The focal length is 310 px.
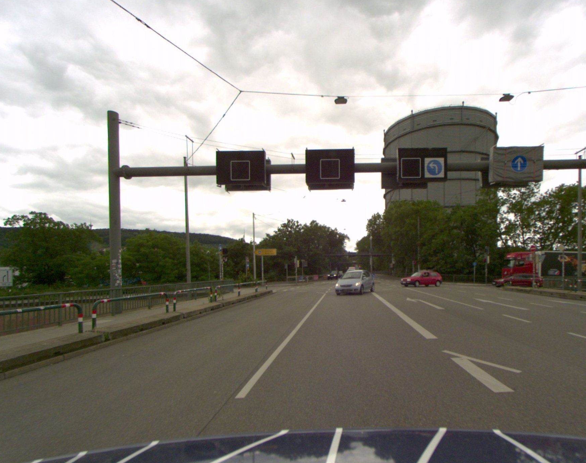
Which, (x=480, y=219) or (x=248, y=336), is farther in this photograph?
(x=480, y=219)

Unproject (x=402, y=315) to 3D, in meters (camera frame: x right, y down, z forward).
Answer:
(4.28, 3.21, 11.07)

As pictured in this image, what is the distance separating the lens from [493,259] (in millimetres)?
37256

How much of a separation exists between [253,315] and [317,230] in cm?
5713

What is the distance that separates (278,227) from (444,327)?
200ft

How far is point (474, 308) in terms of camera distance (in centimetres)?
1231

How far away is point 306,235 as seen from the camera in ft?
219

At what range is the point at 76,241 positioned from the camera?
53488mm

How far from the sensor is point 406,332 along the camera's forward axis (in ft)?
25.9

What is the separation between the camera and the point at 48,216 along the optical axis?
5028cm

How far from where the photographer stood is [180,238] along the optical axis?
50.6 m

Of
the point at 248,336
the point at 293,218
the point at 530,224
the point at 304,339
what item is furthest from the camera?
the point at 293,218

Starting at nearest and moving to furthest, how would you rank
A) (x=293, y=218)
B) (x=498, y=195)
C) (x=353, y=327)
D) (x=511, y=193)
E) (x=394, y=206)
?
1. (x=353, y=327)
2. (x=498, y=195)
3. (x=511, y=193)
4. (x=394, y=206)
5. (x=293, y=218)

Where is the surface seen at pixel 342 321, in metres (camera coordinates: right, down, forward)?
(1.77, 3.13, 10.28)

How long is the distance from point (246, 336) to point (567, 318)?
1108 cm

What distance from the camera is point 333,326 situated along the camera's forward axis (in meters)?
9.51

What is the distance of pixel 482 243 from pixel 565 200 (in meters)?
10.6

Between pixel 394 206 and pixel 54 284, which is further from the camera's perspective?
pixel 394 206

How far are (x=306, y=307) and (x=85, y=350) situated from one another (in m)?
8.88

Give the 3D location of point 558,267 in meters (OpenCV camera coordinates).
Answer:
(27.86, 3.49, 28.04)

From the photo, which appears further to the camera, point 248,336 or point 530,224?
point 530,224

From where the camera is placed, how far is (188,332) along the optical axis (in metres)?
9.45

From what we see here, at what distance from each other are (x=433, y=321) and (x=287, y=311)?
607cm
